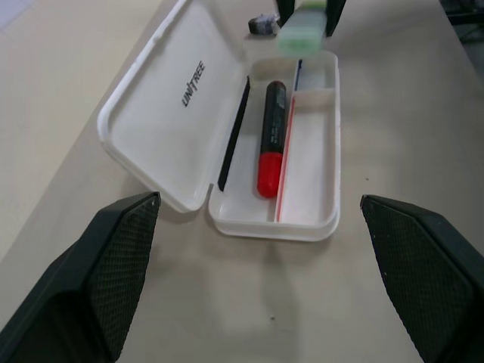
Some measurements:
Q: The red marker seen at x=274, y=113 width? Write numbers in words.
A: Two centimetres.
